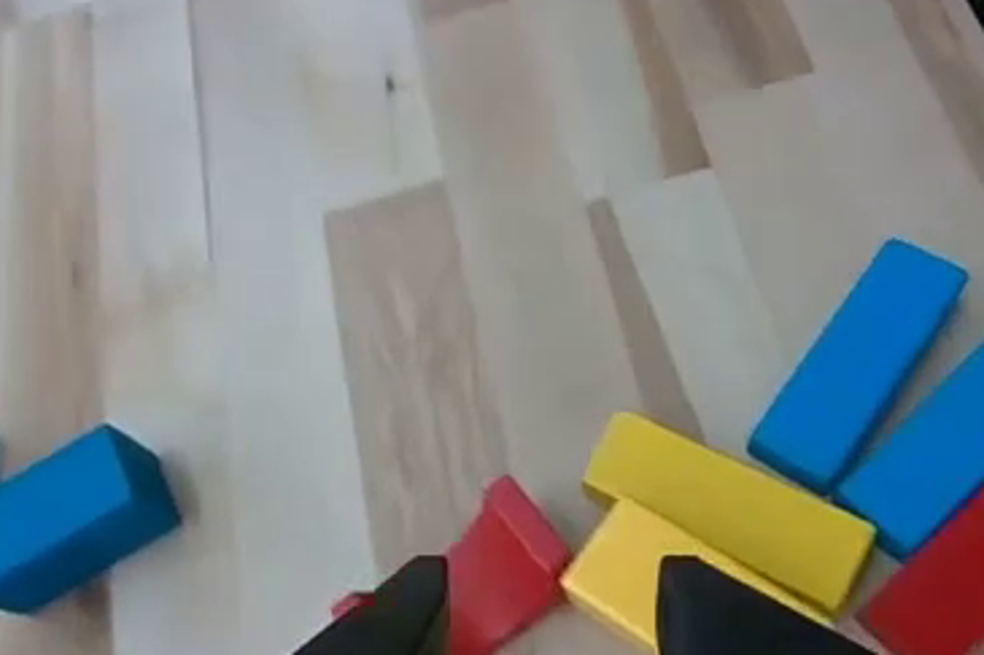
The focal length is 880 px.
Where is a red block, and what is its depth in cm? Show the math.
Position in the image: (502, 578)
Endpoints: (456, 546), (522, 630)
Apparent size = √((522 - 456)² + (630 - 546)²) = 107 px
Real size ≈ 3.0 cm
Distance from the camera = focal length · real size / apparent size = 880 · 3.0 / 107 = 24.7 cm
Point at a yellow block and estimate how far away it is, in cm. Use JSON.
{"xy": [726, 508], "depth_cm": 23.2}
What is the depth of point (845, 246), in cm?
26.8
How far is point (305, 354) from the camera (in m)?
0.293
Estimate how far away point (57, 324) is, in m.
0.318
